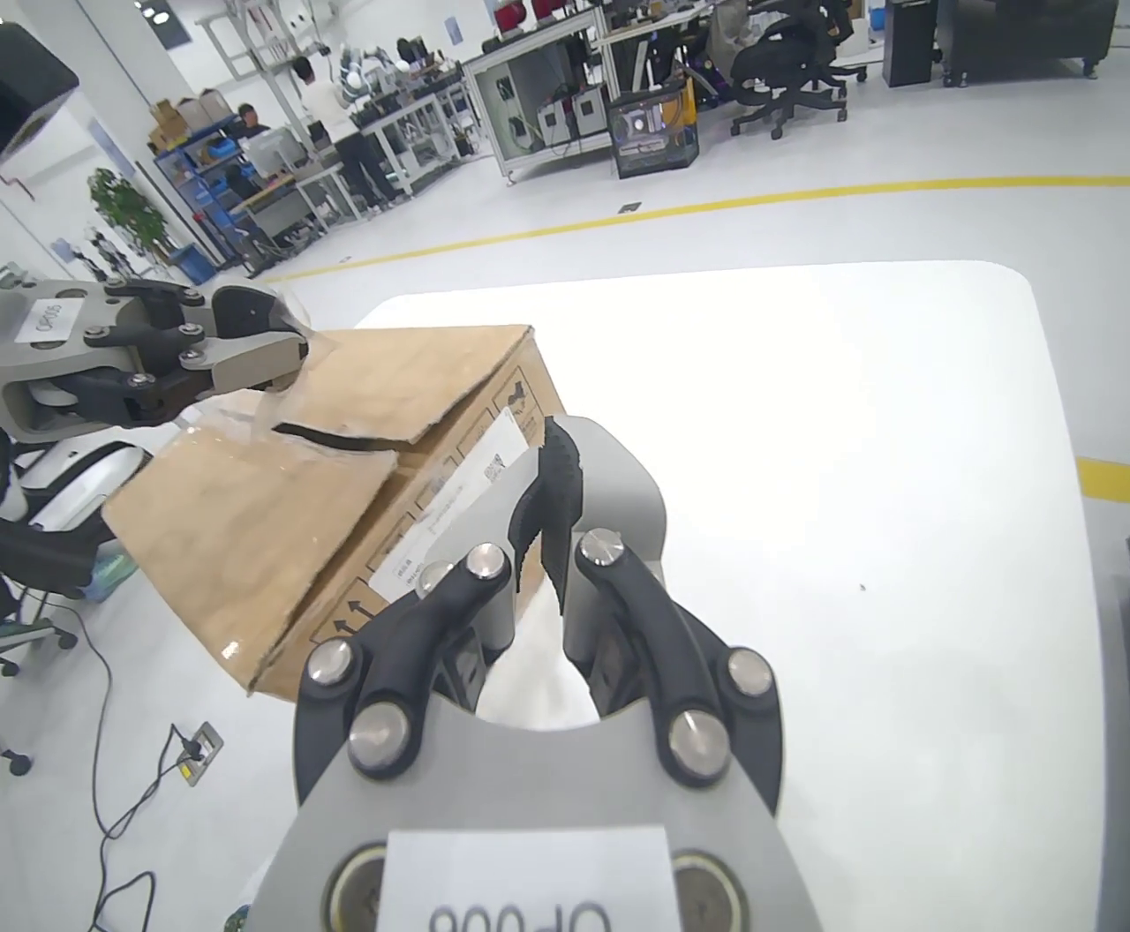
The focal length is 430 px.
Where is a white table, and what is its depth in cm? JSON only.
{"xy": [837, 440], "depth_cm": 32.5}
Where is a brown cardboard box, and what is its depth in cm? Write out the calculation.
Location: (256, 522)
Edges: (181, 619), (474, 327)
Apparent size = √((474 - 181)² + (619 - 327)²) = 414 px
True size ≈ 23.5 cm
Depth = focal length · true size / apparent size = 430 · 23.5 / 414 = 24.4 cm
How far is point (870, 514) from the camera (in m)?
0.279
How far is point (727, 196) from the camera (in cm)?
211.2
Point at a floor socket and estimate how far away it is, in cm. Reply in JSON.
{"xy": [210, 740], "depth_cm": 101.1}
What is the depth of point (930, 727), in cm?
19.7
